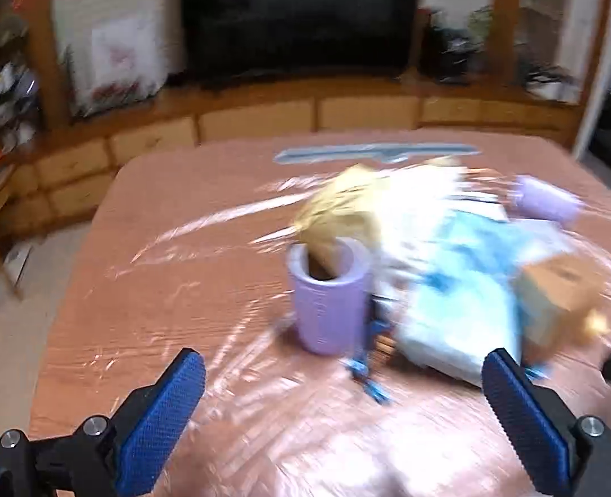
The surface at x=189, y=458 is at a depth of 14.9 cm.
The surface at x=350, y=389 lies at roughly 18.1 cm from the camera.
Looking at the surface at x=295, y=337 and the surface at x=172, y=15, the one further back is the surface at x=172, y=15.
